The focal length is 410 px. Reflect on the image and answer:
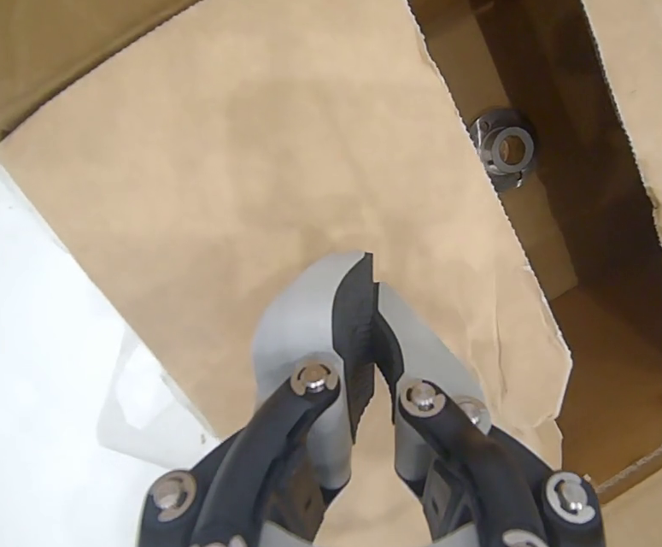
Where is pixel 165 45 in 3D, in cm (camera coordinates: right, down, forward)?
(-4.7, -6.5, 12.0)

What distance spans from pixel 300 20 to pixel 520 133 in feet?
0.684

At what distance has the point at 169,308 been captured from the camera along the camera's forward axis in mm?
134

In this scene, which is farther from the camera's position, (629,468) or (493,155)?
(493,155)

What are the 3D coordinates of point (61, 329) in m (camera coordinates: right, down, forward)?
(-0.185, 0.038, 0.290)

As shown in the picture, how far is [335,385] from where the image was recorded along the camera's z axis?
8.3 cm

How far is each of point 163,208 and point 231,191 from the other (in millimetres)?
21

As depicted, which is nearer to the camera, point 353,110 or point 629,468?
point 353,110

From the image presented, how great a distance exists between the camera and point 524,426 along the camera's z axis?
146 mm

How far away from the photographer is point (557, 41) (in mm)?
266

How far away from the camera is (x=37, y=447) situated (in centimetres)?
30.7

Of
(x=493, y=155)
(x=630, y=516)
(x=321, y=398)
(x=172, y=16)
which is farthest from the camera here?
(x=493, y=155)

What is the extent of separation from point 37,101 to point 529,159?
27.6 centimetres

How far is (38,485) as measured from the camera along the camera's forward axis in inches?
12.36

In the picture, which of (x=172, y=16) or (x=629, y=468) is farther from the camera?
(x=629, y=468)

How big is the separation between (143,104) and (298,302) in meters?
0.076

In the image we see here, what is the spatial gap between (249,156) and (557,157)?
0.254m

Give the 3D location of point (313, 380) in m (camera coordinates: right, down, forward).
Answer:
(-0.004, 0.022, 0.083)

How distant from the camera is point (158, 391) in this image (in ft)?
1.003

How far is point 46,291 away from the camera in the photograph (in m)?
0.285

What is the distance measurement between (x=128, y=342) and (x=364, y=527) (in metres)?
0.217

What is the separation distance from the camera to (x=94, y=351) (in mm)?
296

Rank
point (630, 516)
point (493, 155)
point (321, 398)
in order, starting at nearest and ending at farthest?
point (321, 398), point (630, 516), point (493, 155)
